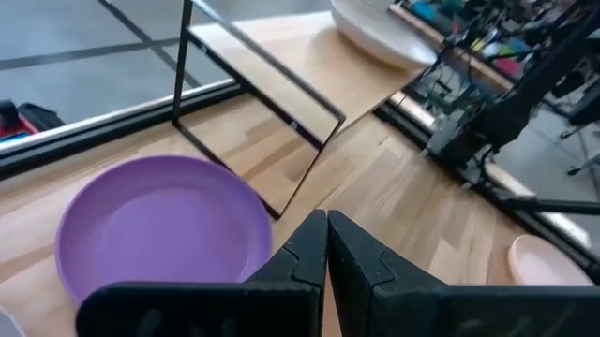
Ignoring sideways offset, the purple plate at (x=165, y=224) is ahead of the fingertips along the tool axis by 19 cm.
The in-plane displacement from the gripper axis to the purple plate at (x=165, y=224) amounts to 16 cm to the left and 11 cm down.
